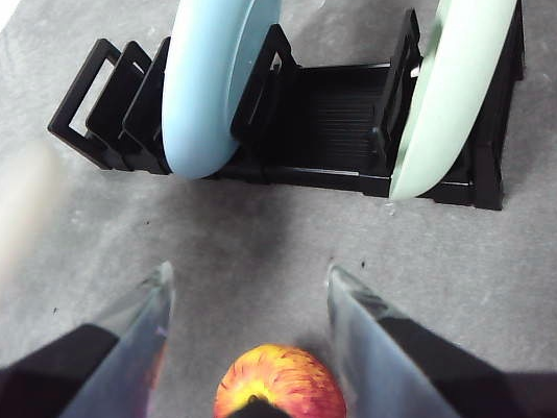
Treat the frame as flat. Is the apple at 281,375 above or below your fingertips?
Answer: In the frame, the apple at 281,375 is below the fingertips.
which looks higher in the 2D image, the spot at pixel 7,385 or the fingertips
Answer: The fingertips are higher in the 2D image.
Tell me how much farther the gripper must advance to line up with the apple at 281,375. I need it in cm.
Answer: 8.7 centimeters from the fingertips.
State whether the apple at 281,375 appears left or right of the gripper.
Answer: The answer is right.
